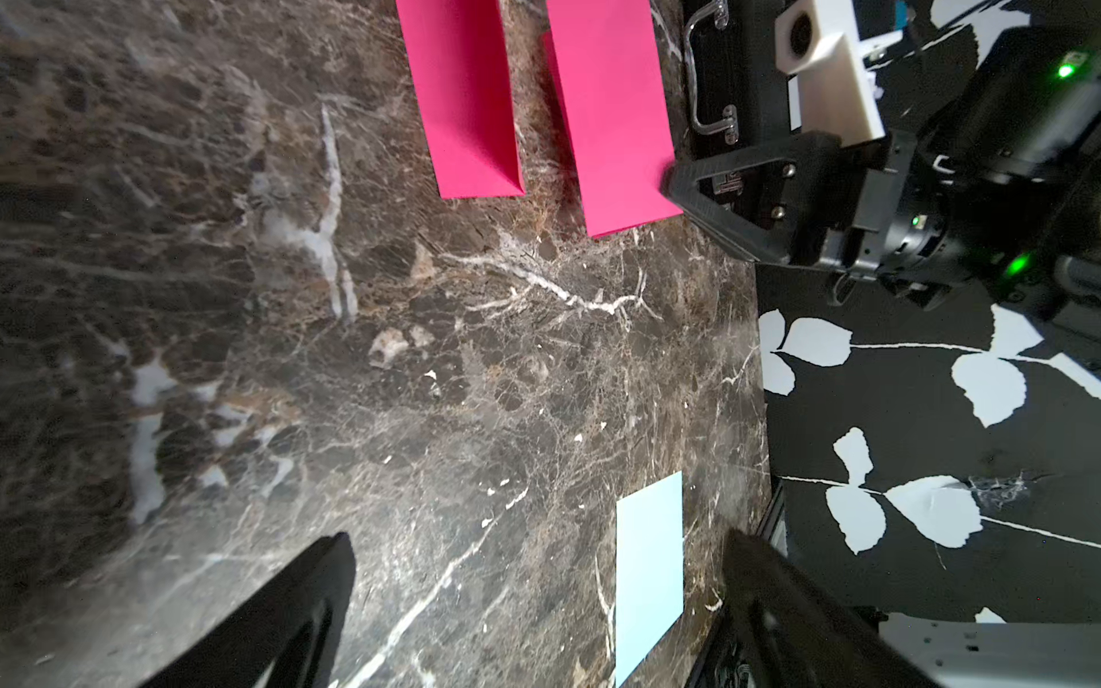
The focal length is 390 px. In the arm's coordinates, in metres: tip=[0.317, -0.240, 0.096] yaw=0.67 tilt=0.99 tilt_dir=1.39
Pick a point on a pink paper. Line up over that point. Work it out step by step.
Pink paper: pixel (453, 32)
Where the gripper would land: (384, 493)
Gap right in the image ≈ 0.019 m
Gap up in the image ≈ 0.189 m
Image right, in the arm's axes = (cos(yaw), sin(yaw)) = (cos(0.67), sin(0.67)) = (0.784, 0.621)
Image up, in the arm's axes = (-sin(yaw), cos(yaw)) = (-0.621, 0.784)
Move = gap right * image right + gap up * image up = 0.019 * (0.784, 0.621) + 0.189 * (-0.621, 0.784) = (-0.102, 0.160) m
New position = tip + move = (0.317, -0.240) + (-0.102, 0.160) = (0.215, -0.080) m
Length of the move = sqrt((-0.102)^2 + 0.160^2) = 0.190 m
Already lined up (within 0.02 m)? 0.190 >= 0.02, so no
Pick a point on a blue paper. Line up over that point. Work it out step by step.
Blue paper: pixel (648, 512)
Where the gripper would land: (384, 493)
Gap right in the image ≈ 0.221 m
Gap up in the image ≈ -0.056 m
Image right, in the arm's axes = (cos(yaw), sin(yaw)) = (cos(0.67), sin(0.67)) = (0.784, 0.621)
Image up, in the arm's axes = (-sin(yaw), cos(yaw)) = (-0.621, 0.784)
Move = gap right * image right + gap up * image up = 0.221 * (0.784, 0.621) + (-0.056) * (-0.621, 0.784) = (0.208, 0.093) m
New position = tip + move = (0.317, -0.240) + (0.208, 0.093) = (0.525, -0.147) m
Length of the move = sqrt(0.208^2 + 0.093^2) = 0.228 m
Already lined up (within 0.02 m)? 0.228 >= 0.02, so no
